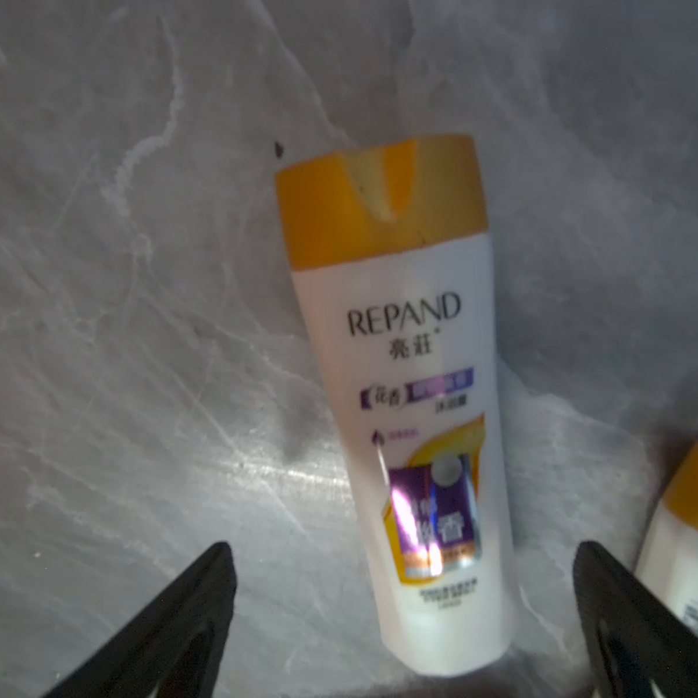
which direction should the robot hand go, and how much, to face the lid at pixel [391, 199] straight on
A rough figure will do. You point straight at the lid at pixel [391, 199] after moving 0 centimeters left and 8 centimeters up.
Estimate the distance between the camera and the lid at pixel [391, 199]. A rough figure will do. The camera sees the lid at pixel [391, 199] at a depth of 7 centimeters.
